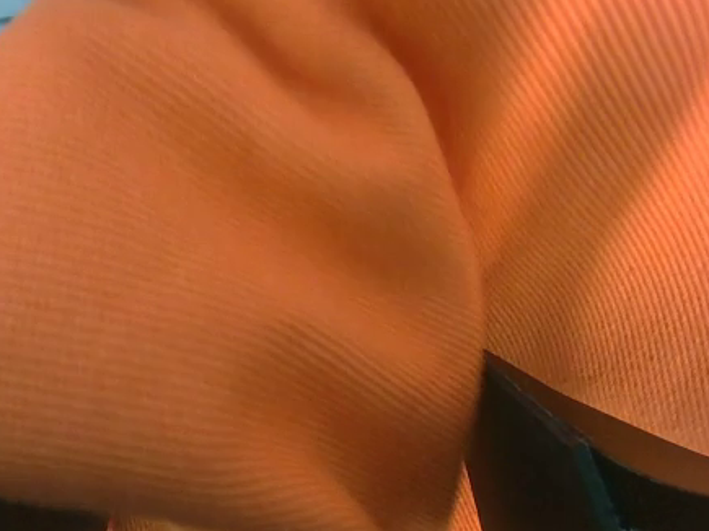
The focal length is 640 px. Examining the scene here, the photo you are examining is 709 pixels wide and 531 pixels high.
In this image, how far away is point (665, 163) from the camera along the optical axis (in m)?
0.103

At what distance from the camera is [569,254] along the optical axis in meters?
0.111

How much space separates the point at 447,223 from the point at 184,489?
52 millimetres

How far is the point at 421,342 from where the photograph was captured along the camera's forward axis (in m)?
0.093

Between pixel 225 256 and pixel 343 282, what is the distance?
0.018 meters

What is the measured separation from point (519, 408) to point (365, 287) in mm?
39

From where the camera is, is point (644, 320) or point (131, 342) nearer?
point (131, 342)

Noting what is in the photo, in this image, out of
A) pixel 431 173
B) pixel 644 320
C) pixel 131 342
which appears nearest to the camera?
pixel 131 342

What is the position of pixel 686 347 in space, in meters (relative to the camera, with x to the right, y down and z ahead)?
(0.057, 0.014, 0.114)

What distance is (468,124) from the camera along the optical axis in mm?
98

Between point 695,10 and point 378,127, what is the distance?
1.85 inches

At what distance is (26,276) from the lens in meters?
0.060

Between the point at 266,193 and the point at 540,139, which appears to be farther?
the point at 540,139

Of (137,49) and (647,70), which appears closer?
(137,49)

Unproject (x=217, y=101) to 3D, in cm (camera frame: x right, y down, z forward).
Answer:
(-1.6, -1.9, 7.3)

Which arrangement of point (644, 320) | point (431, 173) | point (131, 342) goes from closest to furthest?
point (131, 342)
point (431, 173)
point (644, 320)

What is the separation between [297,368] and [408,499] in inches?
1.35

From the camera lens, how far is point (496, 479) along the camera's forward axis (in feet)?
0.394

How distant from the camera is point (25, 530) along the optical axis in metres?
0.087

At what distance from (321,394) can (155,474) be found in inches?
0.92

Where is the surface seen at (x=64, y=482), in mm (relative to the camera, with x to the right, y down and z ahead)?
(-29, 22, 61)

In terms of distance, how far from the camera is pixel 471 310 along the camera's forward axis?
10.1 cm

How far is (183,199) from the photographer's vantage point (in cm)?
7.0
